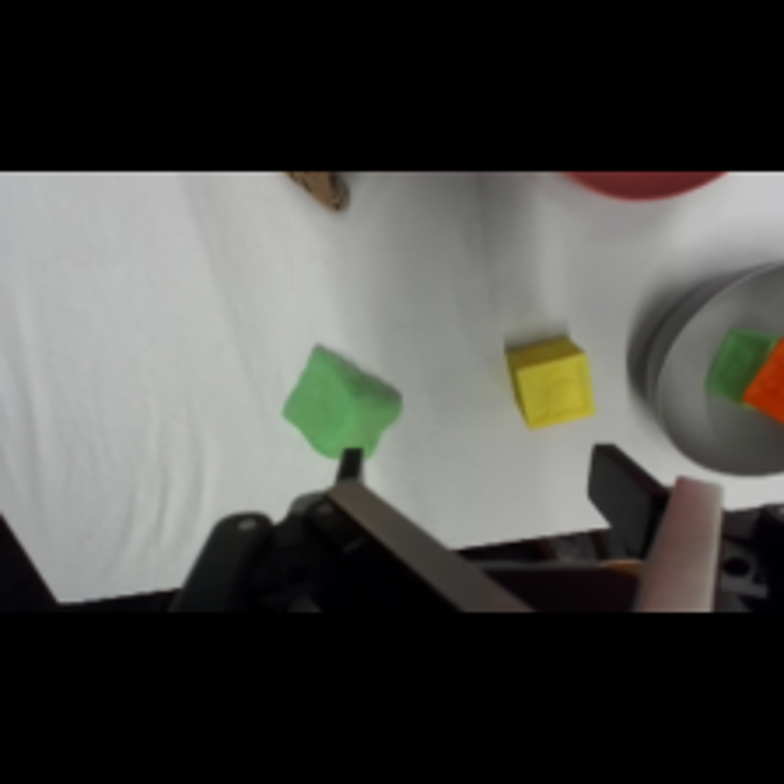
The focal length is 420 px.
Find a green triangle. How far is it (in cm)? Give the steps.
Position in the image: (341, 404)
Edge pixels: (299, 385), (380, 434)
Size in the image = √((380 − 299)² + (434 − 385)²) = 95 px
True size ≈ 8.8 cm
Depth = focal length × true size ÷ size in the image = 420 × 8.8 ÷ 95 = 38.9 cm
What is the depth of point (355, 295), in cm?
37.8
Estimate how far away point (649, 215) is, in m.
0.341
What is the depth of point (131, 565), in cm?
50.6
